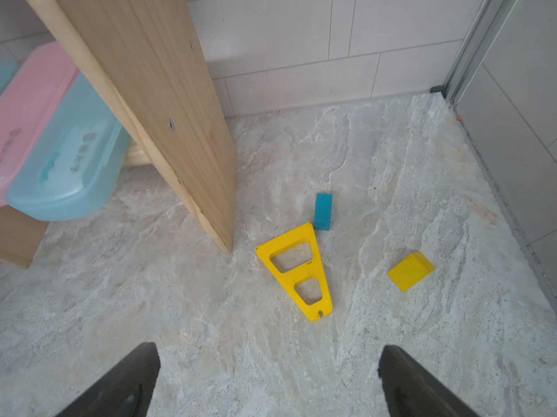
[request] Report the distance the pink pencil case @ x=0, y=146 lies ahead of the fingertips along the gripper's heading. I need it in metres.
[reply] 0.139 m
[request] Please say if the pink pencil case is on the left or right of the tool.
[reply] left
[request] What vertical jog, in the gripper's own frame, puts the fingertips in line with the pink pencil case? I need it in metres.
[reply] up: 0.051 m
